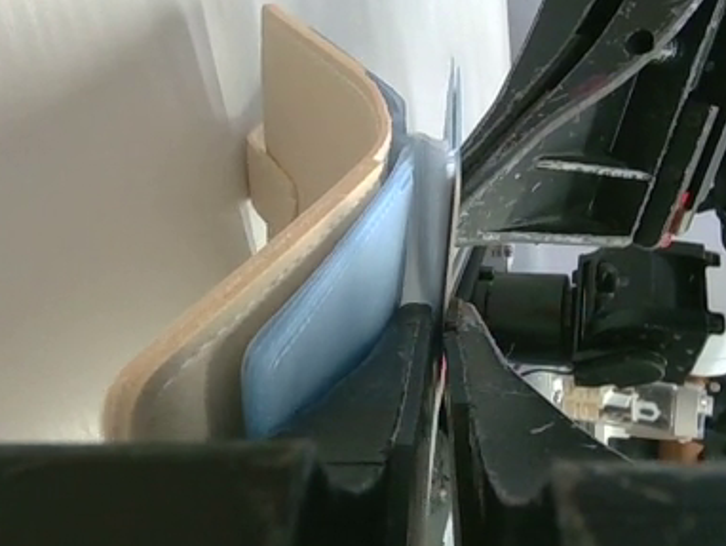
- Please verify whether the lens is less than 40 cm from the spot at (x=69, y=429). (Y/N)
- Y.
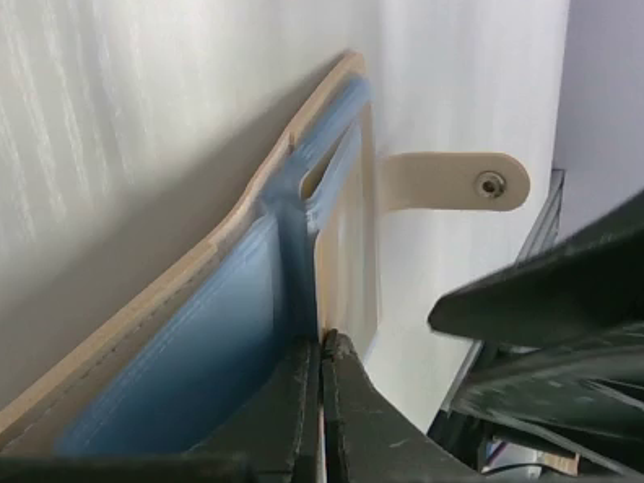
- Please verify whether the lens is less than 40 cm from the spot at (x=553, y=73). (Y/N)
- N.
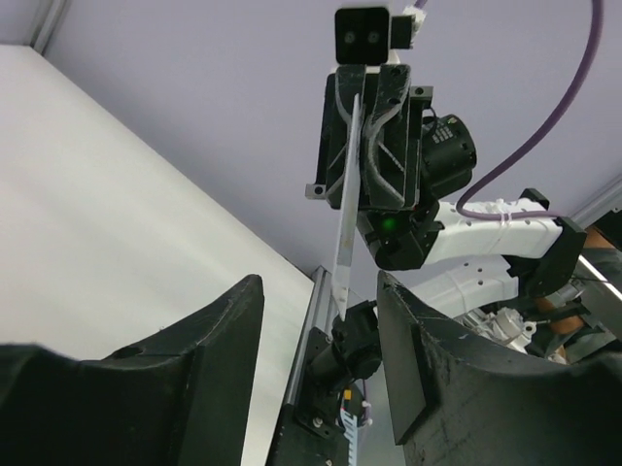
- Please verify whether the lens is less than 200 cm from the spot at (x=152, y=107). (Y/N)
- Y.
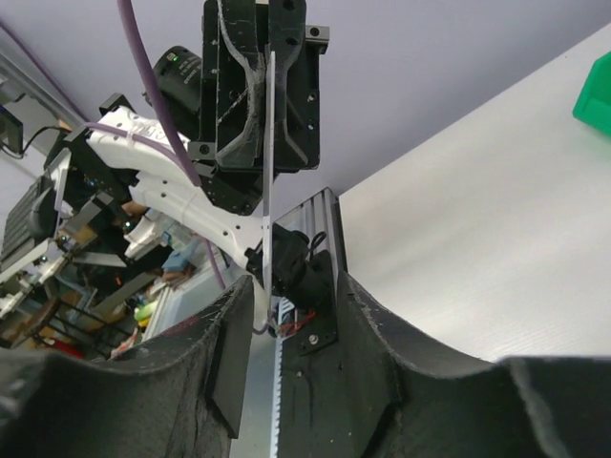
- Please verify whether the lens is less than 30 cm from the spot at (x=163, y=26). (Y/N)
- N.
